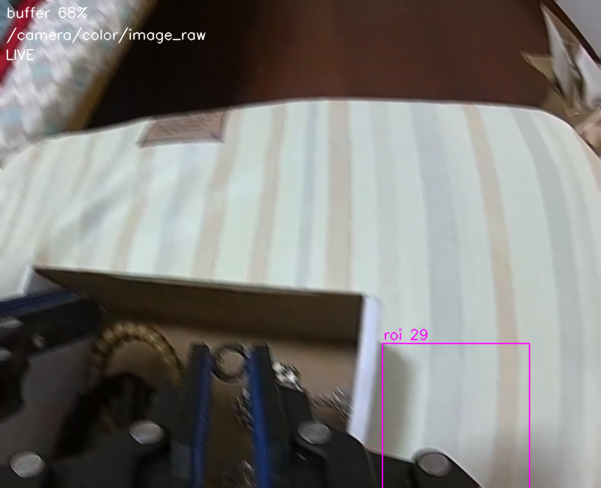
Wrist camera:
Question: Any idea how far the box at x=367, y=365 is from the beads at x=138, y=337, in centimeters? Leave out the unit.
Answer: 15.4

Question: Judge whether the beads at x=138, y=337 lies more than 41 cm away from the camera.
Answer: no

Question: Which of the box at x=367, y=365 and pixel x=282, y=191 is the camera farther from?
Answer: pixel x=282, y=191

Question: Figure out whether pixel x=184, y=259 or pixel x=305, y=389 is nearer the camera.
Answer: pixel x=305, y=389

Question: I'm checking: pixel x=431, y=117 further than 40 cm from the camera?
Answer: no

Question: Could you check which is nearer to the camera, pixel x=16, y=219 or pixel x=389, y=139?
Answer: pixel x=389, y=139

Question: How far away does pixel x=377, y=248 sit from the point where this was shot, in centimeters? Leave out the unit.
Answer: 22.2

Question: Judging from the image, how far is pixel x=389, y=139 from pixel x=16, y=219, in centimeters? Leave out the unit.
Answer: 33.7

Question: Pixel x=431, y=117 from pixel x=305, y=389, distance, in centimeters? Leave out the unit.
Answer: 19.6

